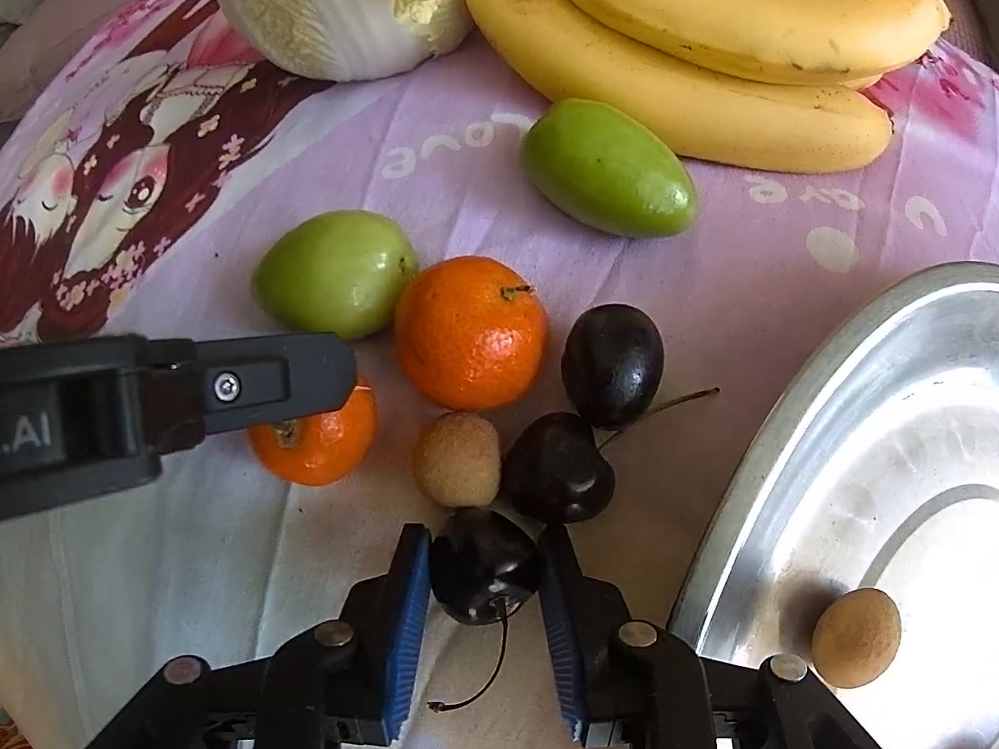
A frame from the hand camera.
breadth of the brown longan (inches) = 0.9
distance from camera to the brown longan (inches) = 4.9
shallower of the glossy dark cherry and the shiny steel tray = shiny steel tray
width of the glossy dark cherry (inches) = 1.1
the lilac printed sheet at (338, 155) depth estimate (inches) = 6.9
